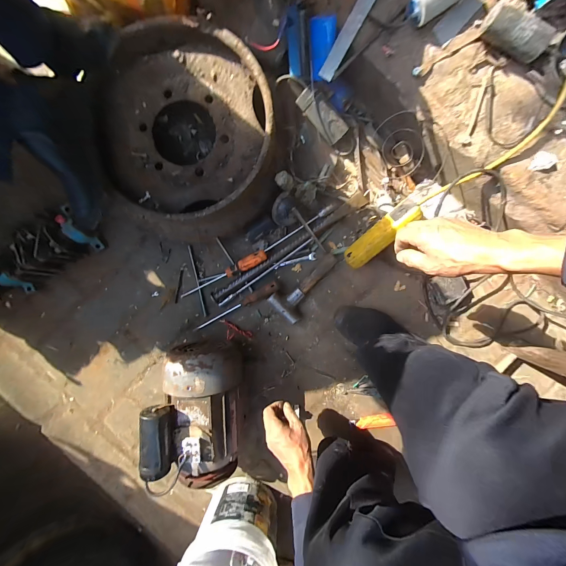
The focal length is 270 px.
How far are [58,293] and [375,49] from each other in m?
0.96

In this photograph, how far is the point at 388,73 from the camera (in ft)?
1.79

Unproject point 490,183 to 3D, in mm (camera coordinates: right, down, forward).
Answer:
(439, -210, 572)

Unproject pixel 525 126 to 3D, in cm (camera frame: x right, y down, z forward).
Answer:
(46.4, -29.8, 51.9)

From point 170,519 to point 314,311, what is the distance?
2.503 ft

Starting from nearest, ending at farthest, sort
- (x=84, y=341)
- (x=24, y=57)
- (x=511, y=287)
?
(x=24, y=57) < (x=511, y=287) < (x=84, y=341)

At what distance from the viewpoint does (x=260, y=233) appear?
68.3 cm

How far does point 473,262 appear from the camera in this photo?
337 millimetres

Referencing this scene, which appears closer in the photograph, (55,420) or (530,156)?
(530,156)

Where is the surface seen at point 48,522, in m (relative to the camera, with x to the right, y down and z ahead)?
(-0.861, 0.881, 1.018)

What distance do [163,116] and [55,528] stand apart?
1456mm

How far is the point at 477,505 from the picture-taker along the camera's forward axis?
7.79 inches

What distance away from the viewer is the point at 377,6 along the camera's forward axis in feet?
1.70

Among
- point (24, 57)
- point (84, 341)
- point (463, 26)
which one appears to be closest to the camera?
point (24, 57)

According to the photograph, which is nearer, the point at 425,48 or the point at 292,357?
the point at 425,48

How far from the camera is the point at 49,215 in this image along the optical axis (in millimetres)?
707

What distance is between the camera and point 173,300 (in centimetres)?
74.5

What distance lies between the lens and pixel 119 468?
83.4 cm

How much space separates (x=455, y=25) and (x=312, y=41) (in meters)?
0.26

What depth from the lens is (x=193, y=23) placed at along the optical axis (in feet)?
1.77

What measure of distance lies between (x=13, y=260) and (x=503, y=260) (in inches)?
37.51

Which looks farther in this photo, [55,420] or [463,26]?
[55,420]

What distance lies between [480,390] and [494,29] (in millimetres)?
605
